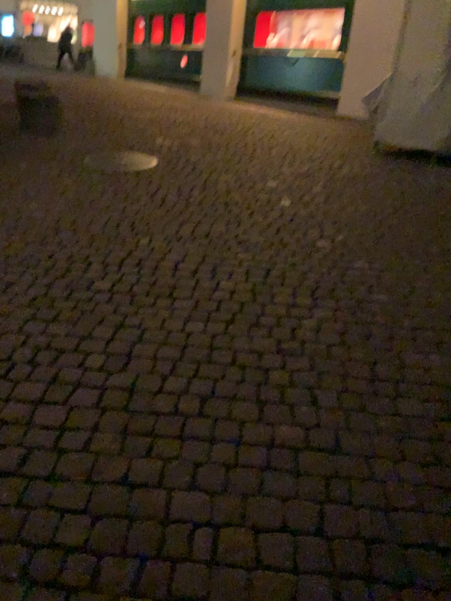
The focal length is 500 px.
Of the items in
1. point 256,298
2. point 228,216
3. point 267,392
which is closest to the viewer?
point 267,392

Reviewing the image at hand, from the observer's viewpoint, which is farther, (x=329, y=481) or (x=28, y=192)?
(x=28, y=192)

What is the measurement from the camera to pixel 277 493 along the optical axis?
1531 mm

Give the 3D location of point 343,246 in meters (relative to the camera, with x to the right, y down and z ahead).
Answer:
(0.79, -0.32, 3.36)

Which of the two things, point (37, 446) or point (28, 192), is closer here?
point (37, 446)

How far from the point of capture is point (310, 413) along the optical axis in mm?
1874

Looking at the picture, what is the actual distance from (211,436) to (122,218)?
229cm

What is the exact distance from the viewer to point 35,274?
111 inches

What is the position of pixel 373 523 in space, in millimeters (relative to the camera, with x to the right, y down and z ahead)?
(414, 639, 1397)

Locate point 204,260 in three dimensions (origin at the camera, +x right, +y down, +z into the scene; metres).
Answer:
(-0.12, -0.20, 3.02)

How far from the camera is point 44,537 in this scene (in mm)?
1357

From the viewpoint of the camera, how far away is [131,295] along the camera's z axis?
8.53ft

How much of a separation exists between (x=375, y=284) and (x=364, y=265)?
0.87 feet

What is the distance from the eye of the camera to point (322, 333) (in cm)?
234

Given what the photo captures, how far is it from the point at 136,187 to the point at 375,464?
130 inches

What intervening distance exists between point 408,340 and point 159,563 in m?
1.52

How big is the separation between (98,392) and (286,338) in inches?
34.1

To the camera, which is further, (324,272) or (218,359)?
(324,272)

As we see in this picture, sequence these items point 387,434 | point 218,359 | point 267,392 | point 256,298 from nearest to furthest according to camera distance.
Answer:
point 387,434
point 267,392
point 218,359
point 256,298

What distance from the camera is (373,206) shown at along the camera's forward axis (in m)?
4.03

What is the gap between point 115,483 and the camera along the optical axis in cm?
153

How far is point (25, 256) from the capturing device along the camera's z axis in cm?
306

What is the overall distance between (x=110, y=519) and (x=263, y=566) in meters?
0.45
